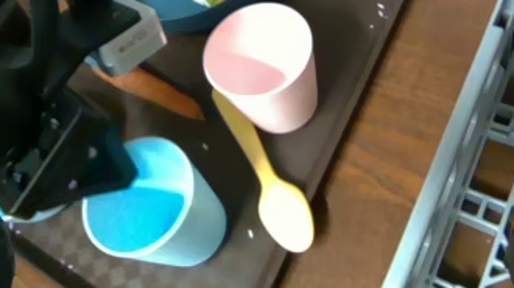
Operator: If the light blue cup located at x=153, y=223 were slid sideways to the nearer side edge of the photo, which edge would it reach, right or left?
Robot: left
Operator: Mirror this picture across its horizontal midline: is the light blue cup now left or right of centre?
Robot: left
